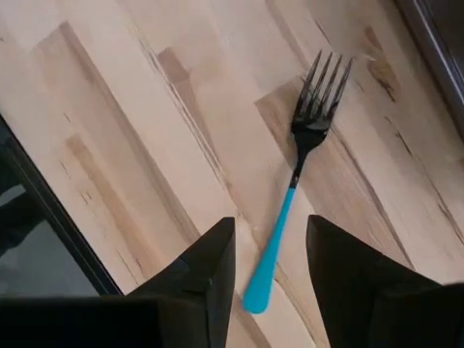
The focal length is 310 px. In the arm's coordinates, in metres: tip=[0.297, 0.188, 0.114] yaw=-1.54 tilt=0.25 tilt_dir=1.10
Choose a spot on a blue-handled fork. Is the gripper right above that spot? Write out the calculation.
Blue-handled fork: at (297, 184)
Going straight down, the gripper lands at: (293, 159)
Error right in the picture ≈ 0.003 m
Error up in the picture ≈ -0.018 m
Picture right, in the arm's axes = (cos(yaw), sin(yaw)) = (cos(-1.54), sin(-1.54)) = (0.031, -1.000)
Picture up, in the arm's axes = (-sin(yaw), cos(yaw)) = (1.000, 0.031)
Move = error right × picture right + error up × picture up = 0.003 × (0.031, -1.000) + (-0.018) × (1.000, 0.031) = (-0.018, -0.004) m
Goal = tip + move = (0.297, 0.188) + (-0.018, -0.004) = (0.279, 0.184) m
Length of the move = √((-0.018)² + (-0.004)²) = 0.018 m
Lined up (within 0.02 m)? 0.018 < 0.02, so yes
